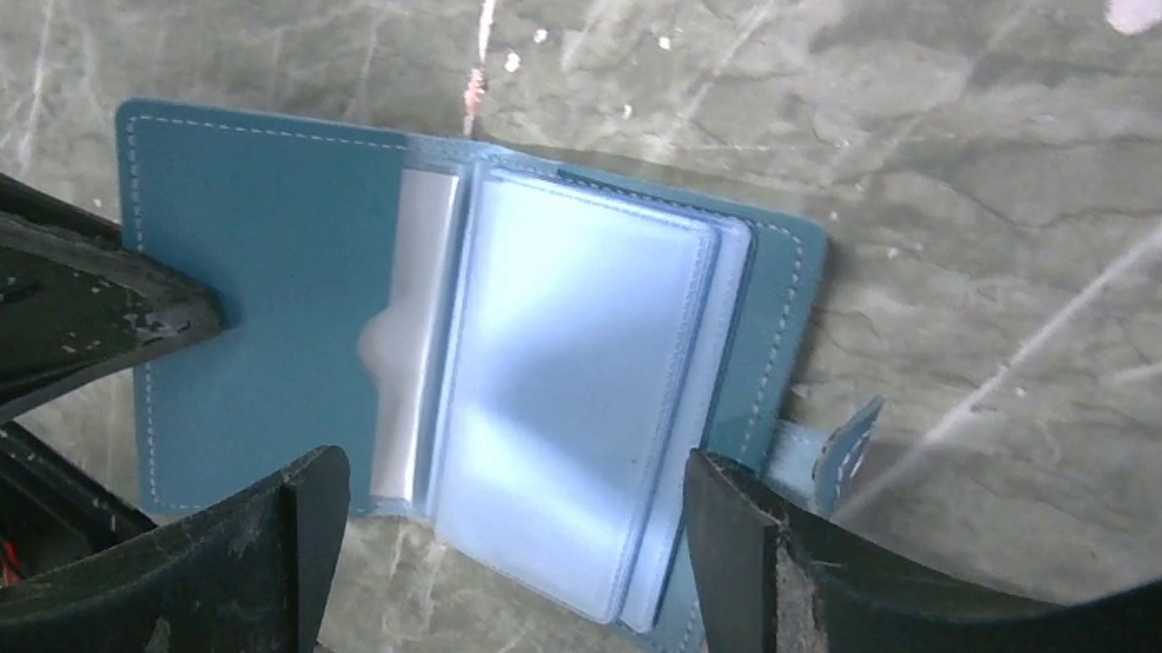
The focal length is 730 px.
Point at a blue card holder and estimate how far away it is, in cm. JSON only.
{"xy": [516, 318], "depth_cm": 16.6}
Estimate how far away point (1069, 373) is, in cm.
12.5
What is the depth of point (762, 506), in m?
0.108
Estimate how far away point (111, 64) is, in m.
0.232
